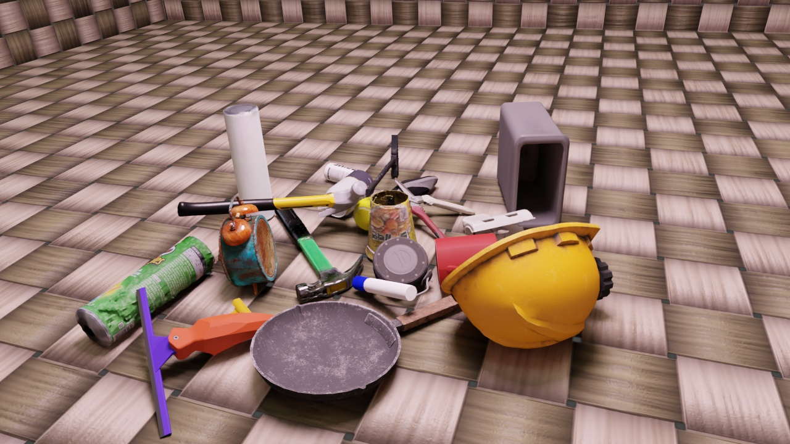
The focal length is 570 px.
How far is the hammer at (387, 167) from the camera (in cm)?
115.1
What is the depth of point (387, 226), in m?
0.957
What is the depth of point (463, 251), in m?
0.861
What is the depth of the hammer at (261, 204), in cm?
101.7
